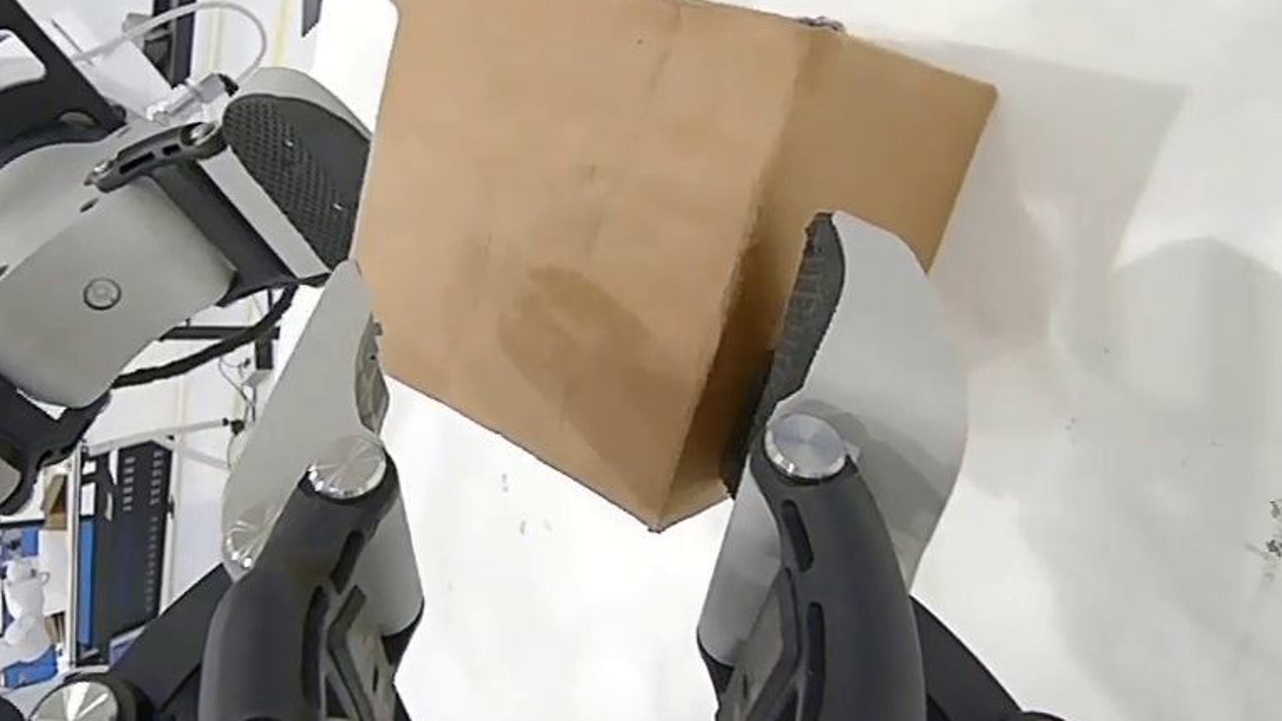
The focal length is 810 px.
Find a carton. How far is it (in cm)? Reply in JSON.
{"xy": [577, 208], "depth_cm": 13.3}
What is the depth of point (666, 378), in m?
0.125
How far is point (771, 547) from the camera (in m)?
0.081
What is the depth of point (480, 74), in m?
0.143
